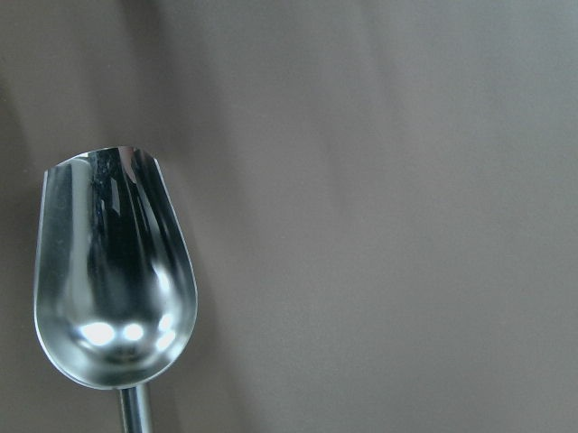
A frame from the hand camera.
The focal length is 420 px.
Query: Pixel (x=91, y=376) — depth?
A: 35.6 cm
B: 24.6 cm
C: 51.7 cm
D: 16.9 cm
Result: B
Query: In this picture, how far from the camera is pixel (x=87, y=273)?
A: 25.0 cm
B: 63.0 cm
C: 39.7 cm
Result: A
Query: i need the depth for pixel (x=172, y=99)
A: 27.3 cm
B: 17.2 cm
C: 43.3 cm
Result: A
